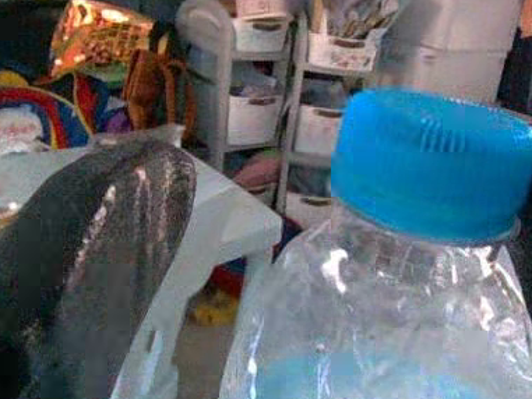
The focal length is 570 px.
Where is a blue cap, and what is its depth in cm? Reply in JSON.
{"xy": [430, 165], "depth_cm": 7.9}
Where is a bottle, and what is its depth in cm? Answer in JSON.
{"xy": [380, 325], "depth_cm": 10.6}
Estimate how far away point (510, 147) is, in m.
0.08
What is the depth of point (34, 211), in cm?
6.5
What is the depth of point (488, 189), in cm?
7.8
